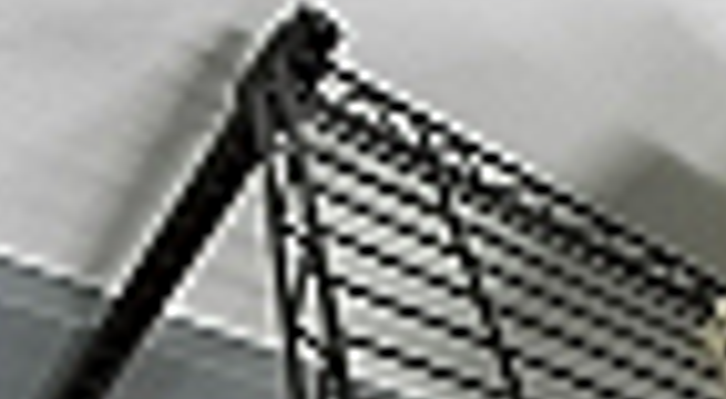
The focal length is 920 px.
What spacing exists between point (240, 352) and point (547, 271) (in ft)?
0.698

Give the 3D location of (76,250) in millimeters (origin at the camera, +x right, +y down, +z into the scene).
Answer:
(-168, 33, 594)

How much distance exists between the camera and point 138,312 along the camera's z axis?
1.756 feet

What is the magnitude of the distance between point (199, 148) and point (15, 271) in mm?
130

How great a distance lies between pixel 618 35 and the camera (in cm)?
56.8

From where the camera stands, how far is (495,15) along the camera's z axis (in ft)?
1.810

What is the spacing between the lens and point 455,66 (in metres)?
0.565

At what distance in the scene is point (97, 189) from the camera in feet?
1.892

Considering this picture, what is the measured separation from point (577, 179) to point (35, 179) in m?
0.332

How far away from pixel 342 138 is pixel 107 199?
0.144 m

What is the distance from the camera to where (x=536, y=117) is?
0.591 metres

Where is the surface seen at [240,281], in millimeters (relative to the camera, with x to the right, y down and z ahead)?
(-76, 54, 614)

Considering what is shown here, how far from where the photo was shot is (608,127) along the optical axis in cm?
60.1

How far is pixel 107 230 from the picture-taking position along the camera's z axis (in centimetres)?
59.0

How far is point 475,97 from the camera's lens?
0.578 m

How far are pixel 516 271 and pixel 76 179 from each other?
0.284 meters

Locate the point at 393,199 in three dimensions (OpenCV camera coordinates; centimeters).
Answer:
(2.1, 0.0, 59.4)

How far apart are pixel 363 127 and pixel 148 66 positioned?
0.398 ft
